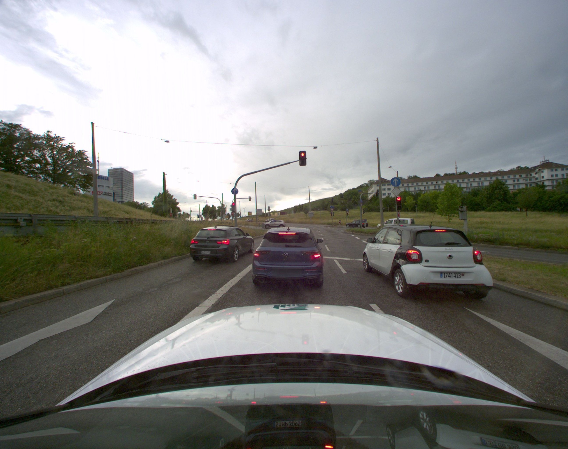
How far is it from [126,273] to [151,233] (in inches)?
130

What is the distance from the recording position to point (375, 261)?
6109mm

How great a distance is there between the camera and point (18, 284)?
4.22 meters

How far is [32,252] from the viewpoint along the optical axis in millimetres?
4773

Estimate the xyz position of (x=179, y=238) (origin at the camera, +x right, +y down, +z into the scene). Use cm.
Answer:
(-541, 74, 1058)

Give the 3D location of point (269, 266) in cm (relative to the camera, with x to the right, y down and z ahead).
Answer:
(-42, 96, 475)

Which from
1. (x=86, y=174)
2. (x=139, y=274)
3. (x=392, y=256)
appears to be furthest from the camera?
(x=86, y=174)

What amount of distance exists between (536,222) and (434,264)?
48627 mm

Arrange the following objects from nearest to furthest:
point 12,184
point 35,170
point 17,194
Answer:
point 17,194 → point 12,184 → point 35,170

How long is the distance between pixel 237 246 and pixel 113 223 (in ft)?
16.0

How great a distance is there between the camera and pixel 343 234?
25.5 metres

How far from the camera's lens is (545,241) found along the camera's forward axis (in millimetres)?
13275

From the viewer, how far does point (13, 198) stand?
19704 millimetres

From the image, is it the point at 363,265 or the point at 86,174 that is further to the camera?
the point at 86,174

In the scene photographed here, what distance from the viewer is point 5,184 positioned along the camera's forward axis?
75.1 feet

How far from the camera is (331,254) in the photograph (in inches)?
426

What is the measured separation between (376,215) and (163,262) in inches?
2755

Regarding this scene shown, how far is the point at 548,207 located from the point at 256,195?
78.9 m

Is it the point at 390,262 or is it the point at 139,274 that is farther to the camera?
the point at 139,274

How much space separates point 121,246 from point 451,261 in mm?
9171

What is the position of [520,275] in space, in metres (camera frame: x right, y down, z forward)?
(6.08, 1.35, 5.54)

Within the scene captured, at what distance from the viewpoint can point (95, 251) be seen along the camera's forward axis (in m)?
6.30

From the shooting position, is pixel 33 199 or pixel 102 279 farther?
pixel 33 199
